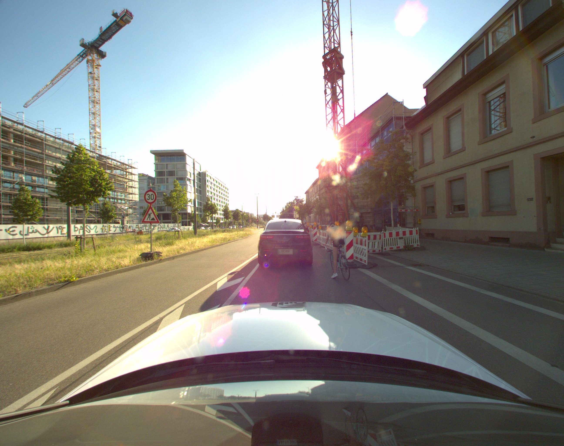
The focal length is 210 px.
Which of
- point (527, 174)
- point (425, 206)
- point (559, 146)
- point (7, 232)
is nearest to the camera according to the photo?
point (559, 146)

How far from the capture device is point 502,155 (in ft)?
31.2

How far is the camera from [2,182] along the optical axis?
33387mm

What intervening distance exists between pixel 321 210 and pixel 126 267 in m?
26.1

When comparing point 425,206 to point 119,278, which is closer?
point 119,278

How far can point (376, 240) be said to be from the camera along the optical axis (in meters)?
10.2

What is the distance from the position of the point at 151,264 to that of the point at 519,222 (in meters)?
15.3

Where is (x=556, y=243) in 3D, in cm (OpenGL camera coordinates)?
(1018, -81, -793)

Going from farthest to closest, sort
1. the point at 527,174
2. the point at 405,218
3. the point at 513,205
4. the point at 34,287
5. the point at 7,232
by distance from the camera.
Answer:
the point at 7,232
the point at 405,218
the point at 513,205
the point at 527,174
the point at 34,287

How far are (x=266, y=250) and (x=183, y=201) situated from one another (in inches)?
675

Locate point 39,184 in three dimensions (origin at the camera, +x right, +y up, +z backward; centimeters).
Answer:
(-4523, 676, -3880)

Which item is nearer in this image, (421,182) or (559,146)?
(559,146)

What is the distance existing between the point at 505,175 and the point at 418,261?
6219 mm

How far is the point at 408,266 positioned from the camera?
7.39 metres

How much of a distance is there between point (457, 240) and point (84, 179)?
2022cm

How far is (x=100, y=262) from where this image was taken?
7.94 metres

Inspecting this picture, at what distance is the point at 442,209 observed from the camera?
13.1 meters

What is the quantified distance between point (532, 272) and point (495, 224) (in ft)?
17.9

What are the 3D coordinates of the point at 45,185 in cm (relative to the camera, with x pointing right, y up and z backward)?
(-4520, 664, -3965)

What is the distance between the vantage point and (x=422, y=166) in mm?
14785

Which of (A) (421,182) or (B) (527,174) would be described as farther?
(A) (421,182)

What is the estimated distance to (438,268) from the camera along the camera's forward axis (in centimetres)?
702

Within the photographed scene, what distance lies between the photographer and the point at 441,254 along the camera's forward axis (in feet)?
29.7
